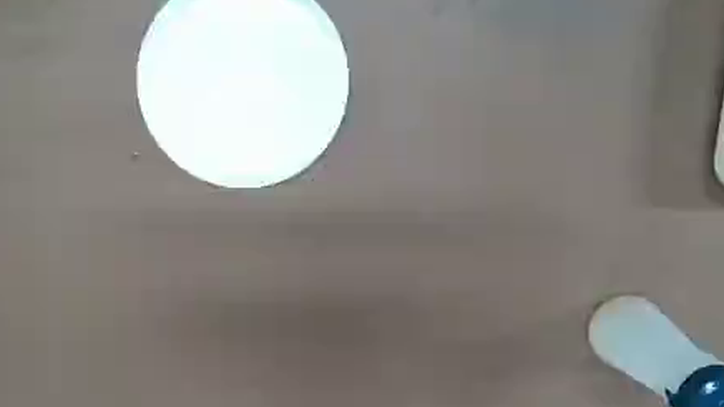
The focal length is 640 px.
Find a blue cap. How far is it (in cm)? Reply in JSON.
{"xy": [718, 401], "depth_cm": 46.2}
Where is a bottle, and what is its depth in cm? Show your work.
Location: (633, 338)
Edge pixels: (665, 399), (703, 351)
Apparent span = sqrt((703 - 665)**2 + (399 - 351)**2) = 61 px
Actual span ~ 5.0 cm
Distance = focal length * actual span / apparent span = 640 * 5.0 / 61 = 52.5 cm
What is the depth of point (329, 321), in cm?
63.0
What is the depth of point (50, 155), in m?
0.60
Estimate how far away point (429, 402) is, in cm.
64.8
